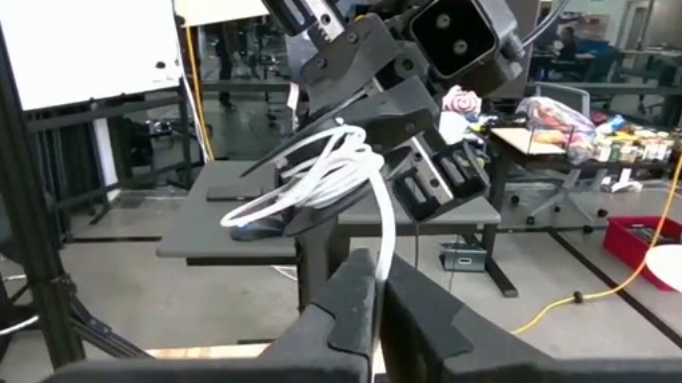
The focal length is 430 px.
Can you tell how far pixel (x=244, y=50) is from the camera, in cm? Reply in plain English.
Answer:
Pixel (x=244, y=50) has a depth from the camera of 348.8 centimetres.
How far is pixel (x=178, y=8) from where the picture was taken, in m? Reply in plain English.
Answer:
Measured from the camera, pixel (x=178, y=8) is 3.043 metres away.
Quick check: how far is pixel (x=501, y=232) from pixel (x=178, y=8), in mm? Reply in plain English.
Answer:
The 3D distance between pixel (x=501, y=232) and pixel (x=178, y=8) comes to 2835 millimetres.
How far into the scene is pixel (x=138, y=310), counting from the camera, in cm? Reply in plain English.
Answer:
In this image, the depth of pixel (x=138, y=310) is roughly 215.0 centimetres.
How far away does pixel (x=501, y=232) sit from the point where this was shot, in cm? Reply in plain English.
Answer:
Seen from the camera, pixel (x=501, y=232) lies at a depth of 314.8 centimetres.
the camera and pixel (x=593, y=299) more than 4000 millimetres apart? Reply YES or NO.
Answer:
NO
